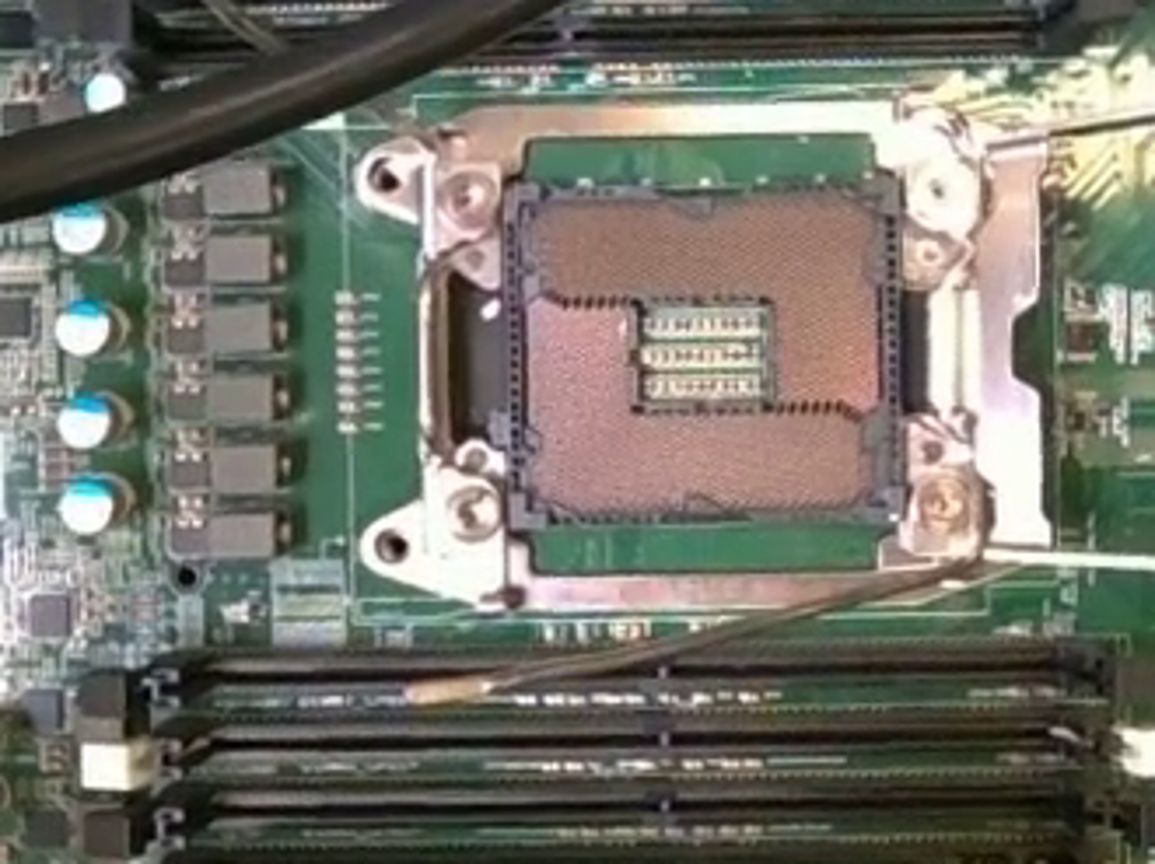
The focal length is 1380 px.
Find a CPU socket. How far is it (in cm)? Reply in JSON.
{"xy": [670, 344], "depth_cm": 21.0}
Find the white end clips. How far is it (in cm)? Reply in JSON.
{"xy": [124, 764], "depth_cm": 19.4}
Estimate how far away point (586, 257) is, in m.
0.208
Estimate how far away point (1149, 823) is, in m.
0.192
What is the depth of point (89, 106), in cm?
21.1
